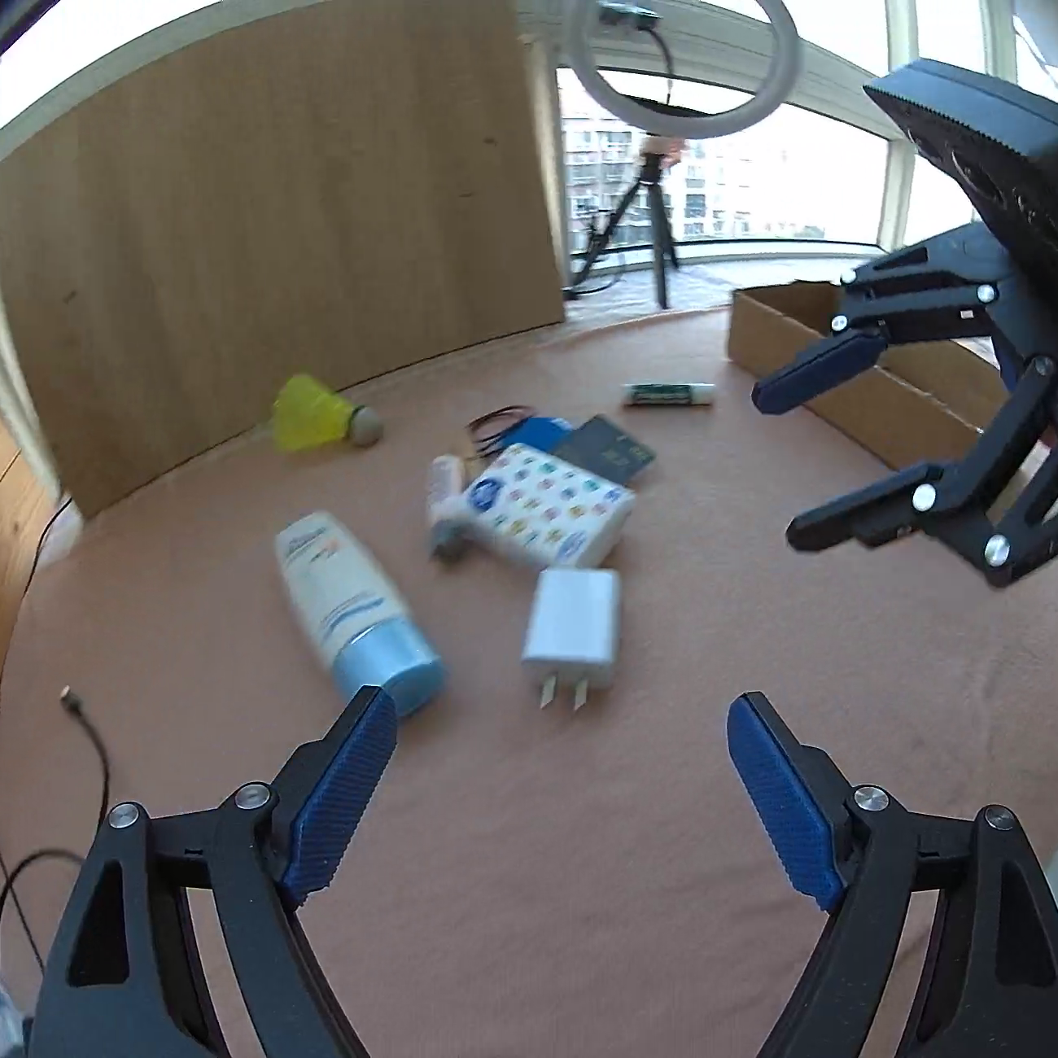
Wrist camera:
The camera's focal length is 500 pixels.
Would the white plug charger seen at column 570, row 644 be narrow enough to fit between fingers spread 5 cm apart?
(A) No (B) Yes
(B) Yes
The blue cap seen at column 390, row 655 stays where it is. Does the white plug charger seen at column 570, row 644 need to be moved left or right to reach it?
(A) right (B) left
(B) left
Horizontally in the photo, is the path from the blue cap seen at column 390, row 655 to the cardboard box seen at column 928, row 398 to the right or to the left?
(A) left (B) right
(B) right
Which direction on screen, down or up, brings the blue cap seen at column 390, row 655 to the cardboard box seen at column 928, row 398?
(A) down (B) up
(B) up
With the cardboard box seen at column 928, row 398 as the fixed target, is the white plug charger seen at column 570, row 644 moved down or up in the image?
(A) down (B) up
(B) up
